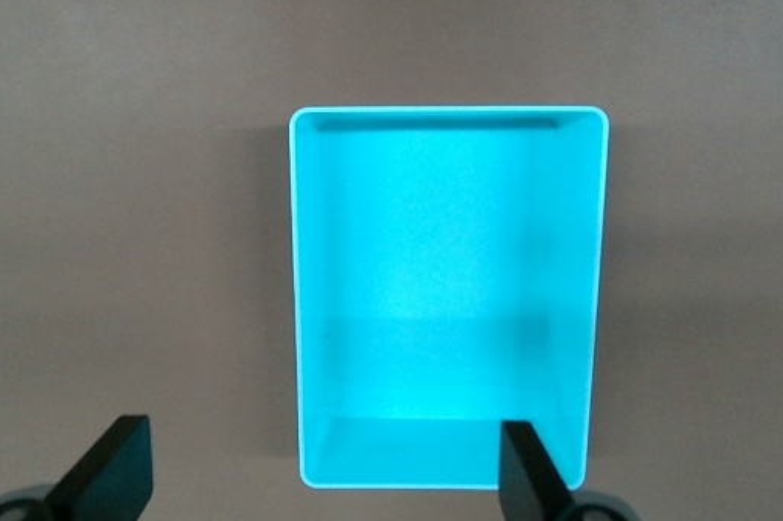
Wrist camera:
Operator: the turquoise bin how wide
Roughly is fine. Say it as you would aloud.
Robot: twenty-five centimetres
